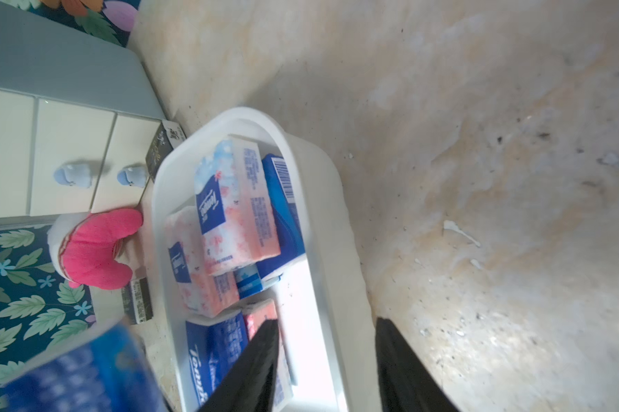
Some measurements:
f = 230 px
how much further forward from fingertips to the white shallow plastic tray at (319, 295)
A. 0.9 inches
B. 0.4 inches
B
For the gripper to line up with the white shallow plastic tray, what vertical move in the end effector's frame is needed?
0.3 inches up
